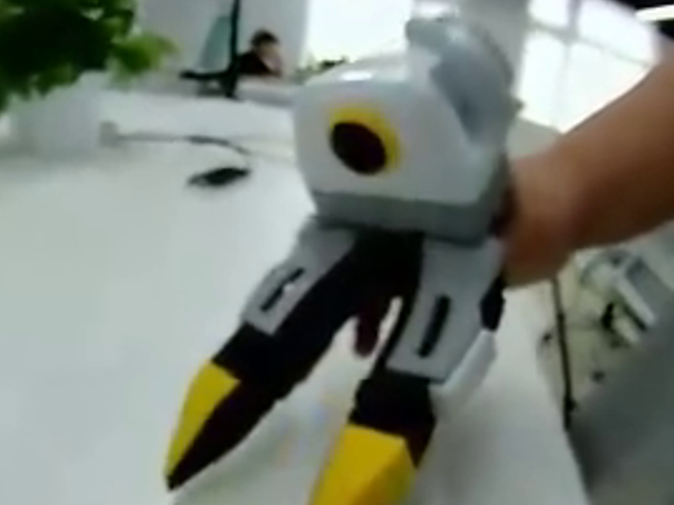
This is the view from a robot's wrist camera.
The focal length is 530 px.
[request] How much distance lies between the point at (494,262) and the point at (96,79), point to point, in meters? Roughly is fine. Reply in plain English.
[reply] The vector from the point at (494,262) to the point at (96,79) has a length of 0.69m.
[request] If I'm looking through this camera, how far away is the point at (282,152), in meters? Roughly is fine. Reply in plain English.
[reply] The point at (282,152) sits 0.93m from the camera.
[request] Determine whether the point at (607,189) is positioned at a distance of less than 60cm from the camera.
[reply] Yes
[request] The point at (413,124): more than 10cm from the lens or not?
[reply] Yes
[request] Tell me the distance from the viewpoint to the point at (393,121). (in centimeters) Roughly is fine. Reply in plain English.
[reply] Seen from the camera, the point at (393,121) lies at a depth of 18cm.
